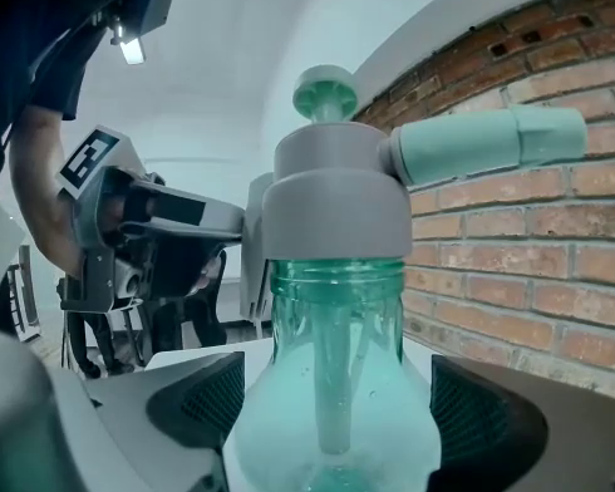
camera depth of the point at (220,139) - 2.259 metres
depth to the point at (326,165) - 0.064 metres
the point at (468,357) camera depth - 0.246 metres
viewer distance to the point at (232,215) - 0.139 metres
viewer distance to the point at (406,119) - 0.416 metres
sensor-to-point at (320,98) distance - 0.083 metres
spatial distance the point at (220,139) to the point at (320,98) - 2.776 metres
